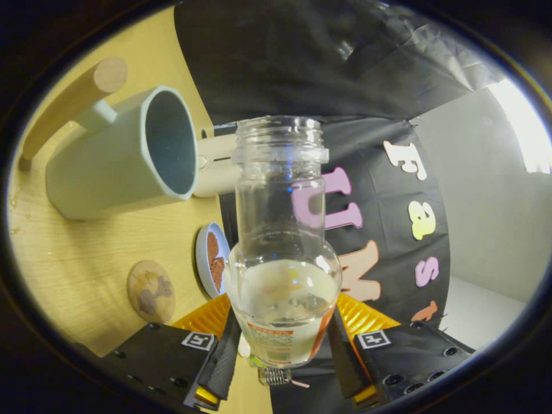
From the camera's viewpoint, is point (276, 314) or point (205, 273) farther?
point (205, 273)

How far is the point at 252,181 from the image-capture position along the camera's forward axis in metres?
0.08

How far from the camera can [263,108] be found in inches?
33.31

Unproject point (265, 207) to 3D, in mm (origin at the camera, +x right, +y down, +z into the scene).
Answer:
(-5, 0, 80)

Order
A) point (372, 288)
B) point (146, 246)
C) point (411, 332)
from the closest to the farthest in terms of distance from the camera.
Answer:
point (411, 332) → point (146, 246) → point (372, 288)

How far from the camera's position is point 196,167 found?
0.13 m

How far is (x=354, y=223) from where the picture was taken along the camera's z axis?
0.86m

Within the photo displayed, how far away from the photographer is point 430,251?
2.853ft

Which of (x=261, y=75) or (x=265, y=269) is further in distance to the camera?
(x=261, y=75)

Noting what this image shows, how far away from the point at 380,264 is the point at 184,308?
0.90 meters

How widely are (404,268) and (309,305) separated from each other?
1.07 metres

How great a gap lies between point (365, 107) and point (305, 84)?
0.50m

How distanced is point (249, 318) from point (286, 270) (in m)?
0.04

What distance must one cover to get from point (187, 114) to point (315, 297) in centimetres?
16.7

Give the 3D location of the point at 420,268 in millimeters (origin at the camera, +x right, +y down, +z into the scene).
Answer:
(854, 413, 826)

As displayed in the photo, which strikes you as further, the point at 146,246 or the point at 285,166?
the point at 146,246

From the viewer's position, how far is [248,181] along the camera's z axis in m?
0.08

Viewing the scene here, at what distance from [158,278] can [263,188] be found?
0.22 meters

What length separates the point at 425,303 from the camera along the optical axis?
0.76 meters

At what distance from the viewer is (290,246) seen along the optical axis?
0.266 ft

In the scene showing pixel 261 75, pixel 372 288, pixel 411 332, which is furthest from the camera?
pixel 372 288

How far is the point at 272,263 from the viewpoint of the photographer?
0.261 feet

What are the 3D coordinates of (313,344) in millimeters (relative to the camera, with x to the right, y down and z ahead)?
(22, 100, 87)
